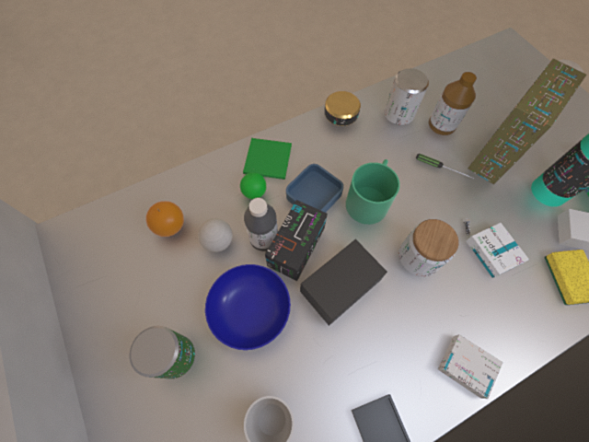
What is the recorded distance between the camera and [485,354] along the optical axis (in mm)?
617

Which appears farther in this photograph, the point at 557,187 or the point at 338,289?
the point at 557,187

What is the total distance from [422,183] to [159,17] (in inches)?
96.32

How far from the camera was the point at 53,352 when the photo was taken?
0.603 metres

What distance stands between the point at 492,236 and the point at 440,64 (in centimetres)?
50.8

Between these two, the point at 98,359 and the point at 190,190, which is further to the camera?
the point at 190,190

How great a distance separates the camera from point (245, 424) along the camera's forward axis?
1.706 ft

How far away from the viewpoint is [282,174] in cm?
79.2

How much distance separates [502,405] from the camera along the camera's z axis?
96.8 centimetres

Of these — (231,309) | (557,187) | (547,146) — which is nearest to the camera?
(231,309)

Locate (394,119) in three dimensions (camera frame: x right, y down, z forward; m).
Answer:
(0.238, -0.242, 0.848)

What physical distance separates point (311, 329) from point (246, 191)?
0.302 m

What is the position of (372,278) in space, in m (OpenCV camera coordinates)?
(0.140, 0.103, 0.639)

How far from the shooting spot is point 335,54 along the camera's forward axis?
2312mm

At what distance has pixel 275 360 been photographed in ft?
2.085

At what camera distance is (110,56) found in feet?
7.533

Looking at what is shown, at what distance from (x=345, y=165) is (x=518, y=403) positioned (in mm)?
761
